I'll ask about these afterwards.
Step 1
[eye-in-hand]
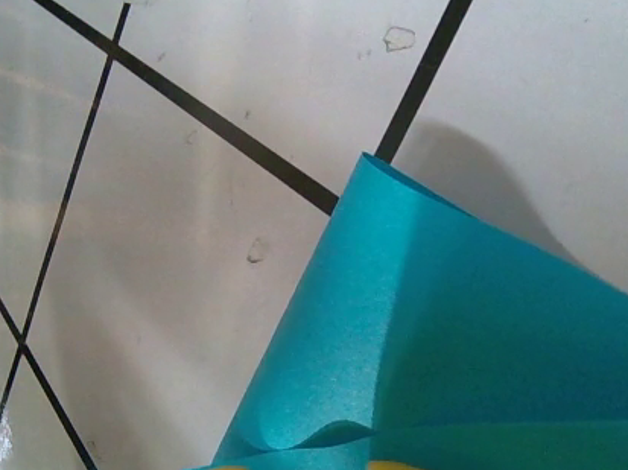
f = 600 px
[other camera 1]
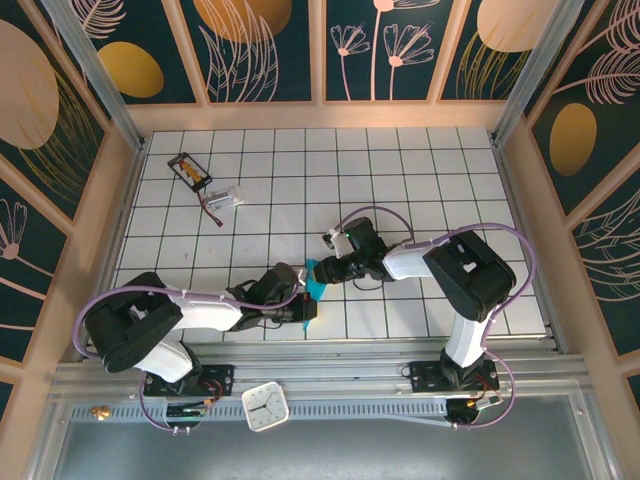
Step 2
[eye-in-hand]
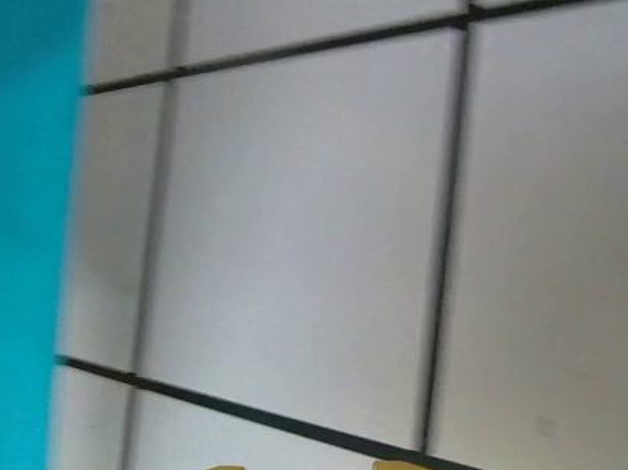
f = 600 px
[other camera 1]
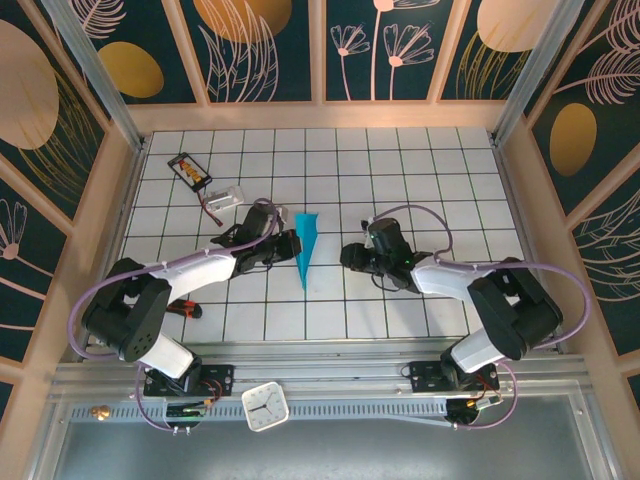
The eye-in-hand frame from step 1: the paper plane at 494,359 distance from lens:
8 cm.
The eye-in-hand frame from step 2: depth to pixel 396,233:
14 cm.
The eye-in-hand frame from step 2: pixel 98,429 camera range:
20 cm.
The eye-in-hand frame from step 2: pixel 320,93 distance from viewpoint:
16 cm.
